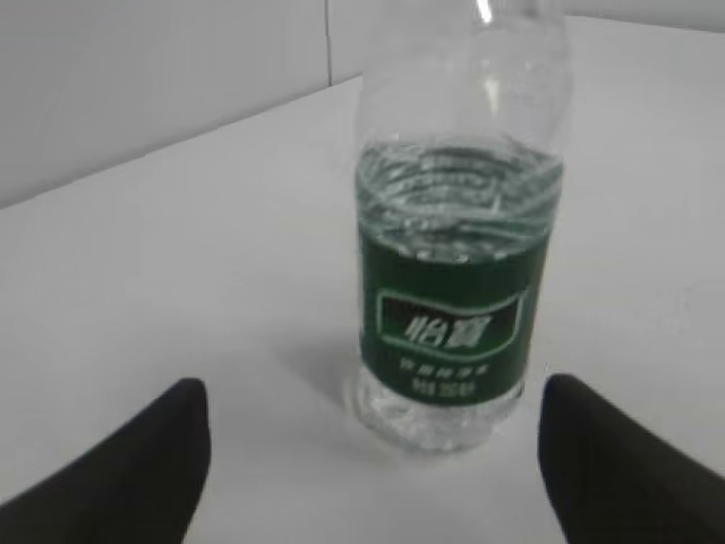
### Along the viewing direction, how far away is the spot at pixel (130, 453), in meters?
~0.087 meters.

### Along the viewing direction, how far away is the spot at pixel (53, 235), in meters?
~0.313 meters.

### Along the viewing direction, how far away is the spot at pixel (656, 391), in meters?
~0.213 meters.

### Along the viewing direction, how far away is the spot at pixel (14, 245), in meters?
~0.305 meters.

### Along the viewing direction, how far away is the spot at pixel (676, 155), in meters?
~0.377 meters.

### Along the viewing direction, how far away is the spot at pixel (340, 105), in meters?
~0.470 meters.

